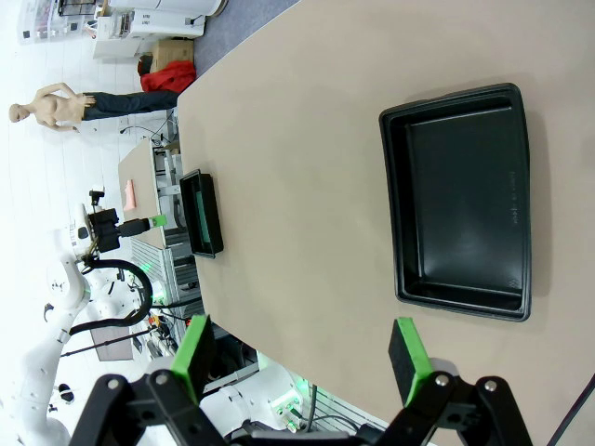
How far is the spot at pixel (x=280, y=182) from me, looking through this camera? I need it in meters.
0.496

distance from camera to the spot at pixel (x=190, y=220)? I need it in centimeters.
74.1

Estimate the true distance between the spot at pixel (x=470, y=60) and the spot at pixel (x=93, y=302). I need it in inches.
73.9

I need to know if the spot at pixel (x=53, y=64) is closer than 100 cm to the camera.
No

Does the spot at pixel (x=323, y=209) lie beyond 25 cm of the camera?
Yes

